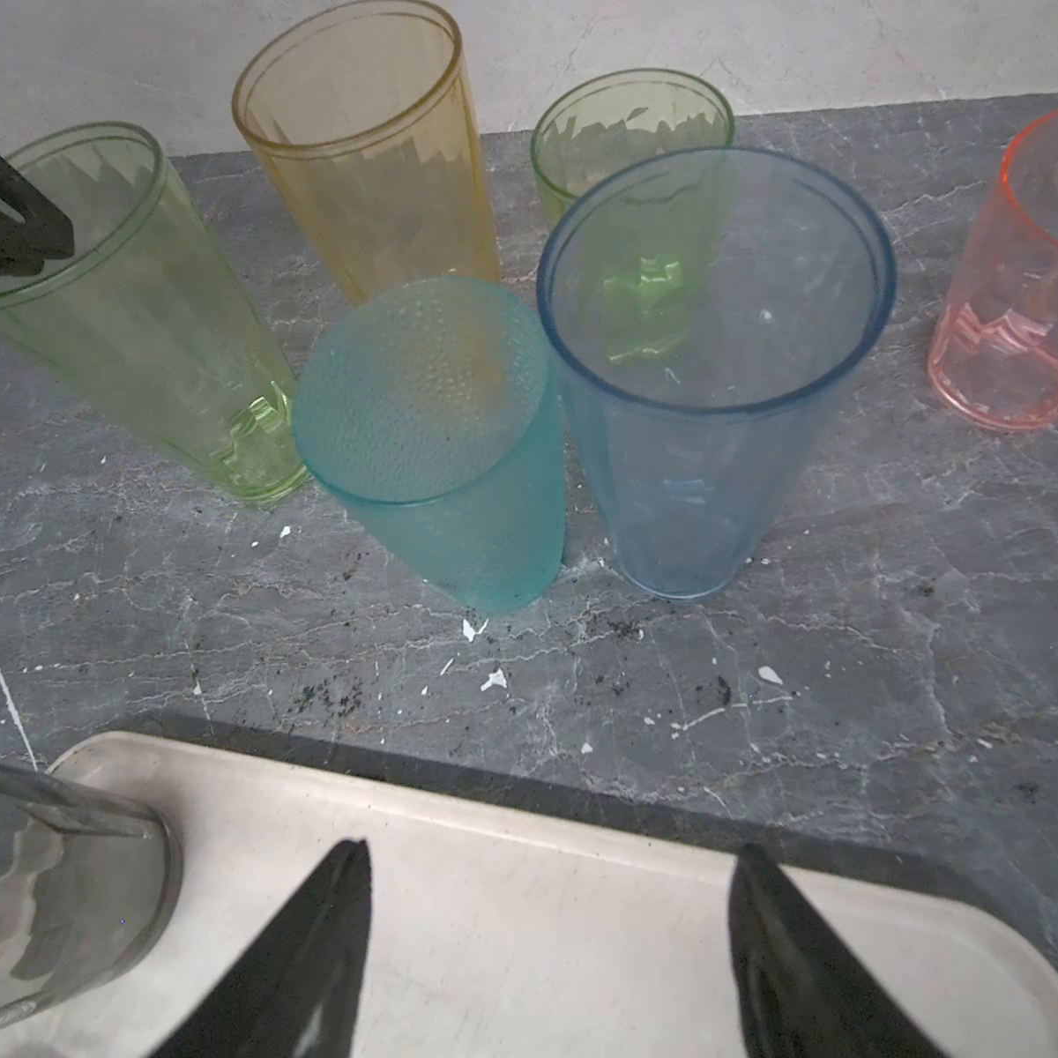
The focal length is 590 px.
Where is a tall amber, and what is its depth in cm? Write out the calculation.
Location: (369, 146)
Edges: (263, 169), (477, 132)
Span in the image = sqrt((477 - 263)^2 + (169 - 132)^2) = 217 px
True span: about 7.4 cm
Depth = focal length * true span / span in the image = 590 * 7.4 / 217 = 20.1 cm
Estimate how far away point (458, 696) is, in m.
0.250
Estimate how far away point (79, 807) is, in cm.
19.9
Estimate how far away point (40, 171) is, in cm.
21.2
